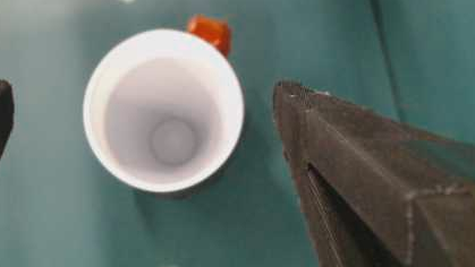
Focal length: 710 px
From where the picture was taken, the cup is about 400 millimetres away.
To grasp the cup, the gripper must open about 79 millimetres.
